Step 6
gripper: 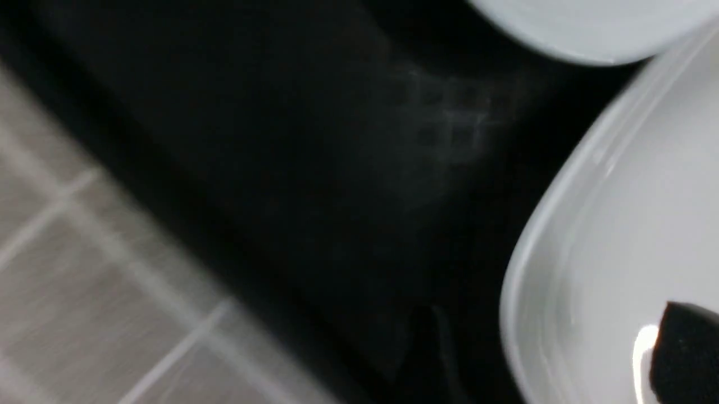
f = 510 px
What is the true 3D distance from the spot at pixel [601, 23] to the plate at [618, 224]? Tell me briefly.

Around 2.3 inches.

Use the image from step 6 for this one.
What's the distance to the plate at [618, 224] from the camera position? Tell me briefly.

The depth is 6.0 inches.

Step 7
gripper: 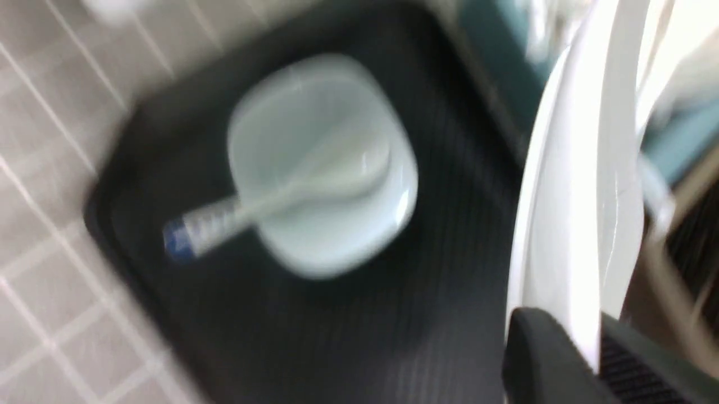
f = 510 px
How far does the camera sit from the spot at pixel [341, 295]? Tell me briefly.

Approximately 15.1 inches.

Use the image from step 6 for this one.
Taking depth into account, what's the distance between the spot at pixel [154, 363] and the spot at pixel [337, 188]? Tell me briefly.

Around 2.7 inches, point to point.

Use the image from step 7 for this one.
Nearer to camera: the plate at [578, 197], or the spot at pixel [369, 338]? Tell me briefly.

The plate at [578, 197] is closest.

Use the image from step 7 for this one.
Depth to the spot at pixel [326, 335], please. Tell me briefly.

Maybe 14.8 inches.

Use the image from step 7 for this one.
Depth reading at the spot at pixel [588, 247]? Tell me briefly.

Around 4.5 inches.

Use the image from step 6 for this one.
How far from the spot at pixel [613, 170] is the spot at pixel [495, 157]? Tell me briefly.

About 1.3 inches, straight-line.

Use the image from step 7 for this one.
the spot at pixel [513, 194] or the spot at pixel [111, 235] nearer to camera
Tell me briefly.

Going with the spot at pixel [111, 235].

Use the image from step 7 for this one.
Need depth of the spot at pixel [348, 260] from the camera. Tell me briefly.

Approximately 14.3 inches.

